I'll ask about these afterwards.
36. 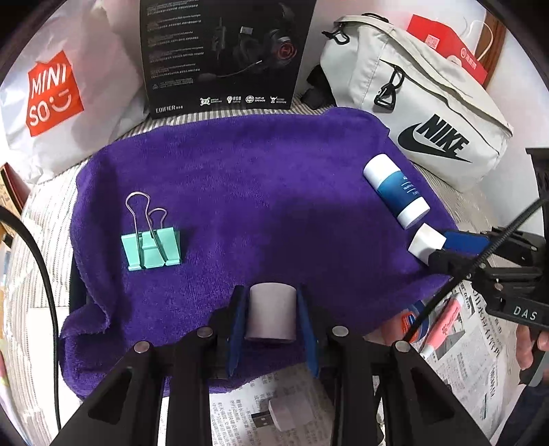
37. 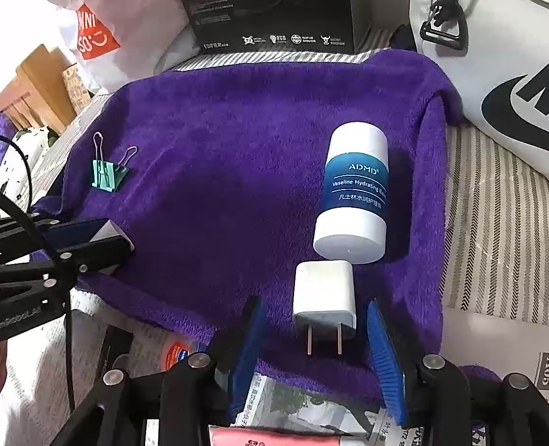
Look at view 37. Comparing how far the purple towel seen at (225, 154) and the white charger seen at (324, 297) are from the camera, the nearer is the white charger.
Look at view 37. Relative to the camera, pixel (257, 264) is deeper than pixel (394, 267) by 24 millimeters.
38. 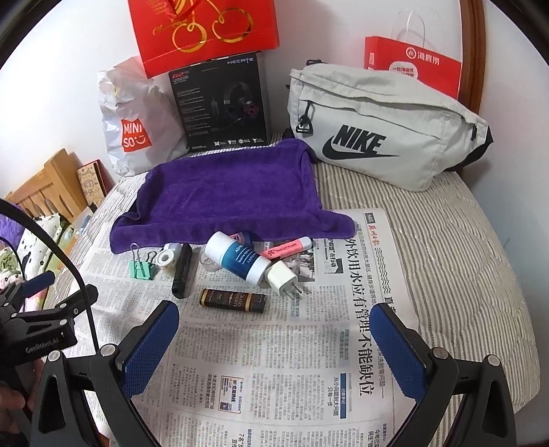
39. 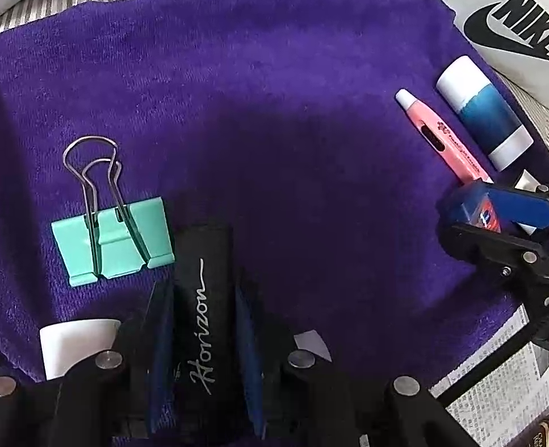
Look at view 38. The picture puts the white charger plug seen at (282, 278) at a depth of 242 millimeters.
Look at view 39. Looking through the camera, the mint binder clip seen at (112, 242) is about 113 millimeters away.
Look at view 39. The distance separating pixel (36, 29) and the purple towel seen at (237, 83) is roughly 110 millimeters.
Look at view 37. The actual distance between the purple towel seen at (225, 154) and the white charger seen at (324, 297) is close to 148 millimeters.
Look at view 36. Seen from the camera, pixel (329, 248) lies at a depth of 161 millimeters.
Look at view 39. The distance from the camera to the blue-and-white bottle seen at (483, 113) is 191 millimeters.
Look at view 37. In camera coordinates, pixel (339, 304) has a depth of 114 millimeters.
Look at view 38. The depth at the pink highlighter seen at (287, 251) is 284 millimeters.
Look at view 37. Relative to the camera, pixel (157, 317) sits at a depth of 133 millimeters.
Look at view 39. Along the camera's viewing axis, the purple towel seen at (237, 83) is 173 millimeters out.
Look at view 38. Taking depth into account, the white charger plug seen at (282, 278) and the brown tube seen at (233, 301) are 63 millimeters apart.
